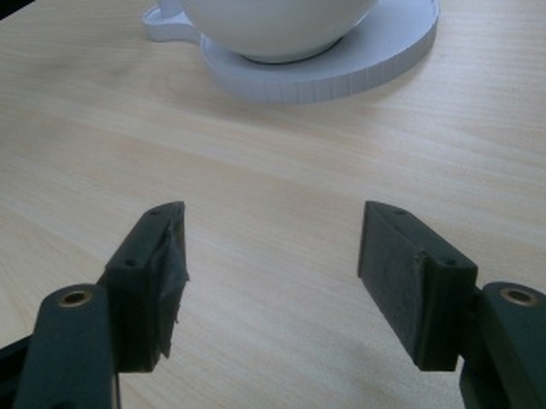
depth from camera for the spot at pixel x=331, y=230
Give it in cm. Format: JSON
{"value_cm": 17.1}
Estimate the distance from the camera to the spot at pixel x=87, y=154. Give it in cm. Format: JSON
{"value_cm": 24.5}
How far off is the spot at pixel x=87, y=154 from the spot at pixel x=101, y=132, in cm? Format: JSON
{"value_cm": 2.2}
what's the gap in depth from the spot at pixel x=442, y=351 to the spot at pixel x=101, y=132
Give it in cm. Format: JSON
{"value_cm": 18.1}
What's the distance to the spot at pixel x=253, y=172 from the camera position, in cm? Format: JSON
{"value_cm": 20.2}
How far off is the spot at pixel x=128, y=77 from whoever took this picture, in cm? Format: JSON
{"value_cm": 30.1}
